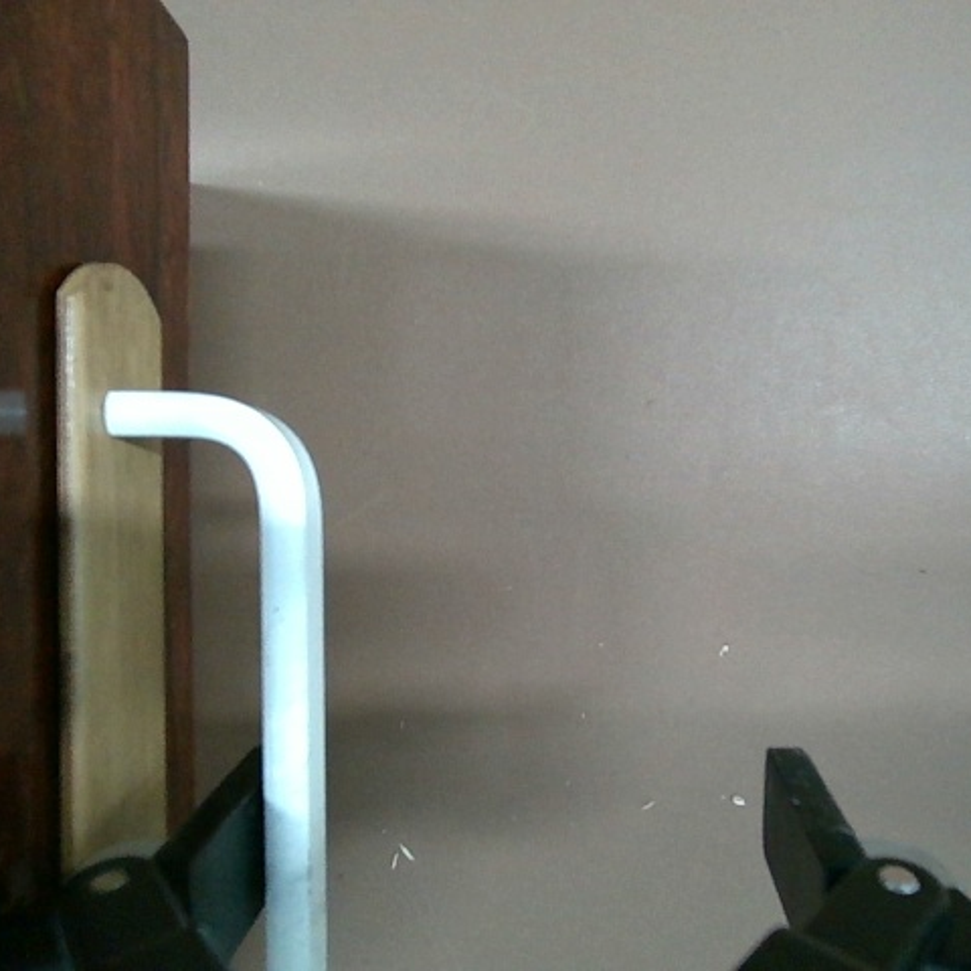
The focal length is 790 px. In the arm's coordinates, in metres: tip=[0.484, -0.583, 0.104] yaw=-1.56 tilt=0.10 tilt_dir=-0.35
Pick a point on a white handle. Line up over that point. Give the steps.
White handle: pixel (286, 484)
Going straight down, the gripper lands at: (543, 671)
Offset right in the image ≈ -0.038 m
Offset up in the image ≈ 0.064 m
Image right, in the arm's axes = (cos(yaw), sin(yaw)) = (cos(-1.56), sin(-1.56)) = (0.011, -1.000)
Image up, in the arm's axes = (-sin(yaw), cos(yaw)) = (1.000, 0.011)
Move = offset right × image right + offset up × image up = -0.038 × (0.011, -1.000) + 0.064 × (1.000, 0.011) = (0.064, 0.039) m
Target = tip + move = (0.484, -0.583) + (0.064, 0.039) = (0.548, -0.544) m
Length of the move = √(0.064² + 0.039²) = 0.075 m
Lined up before the move (within 0.02 m)? 0.075 ≥ 0.02, so no
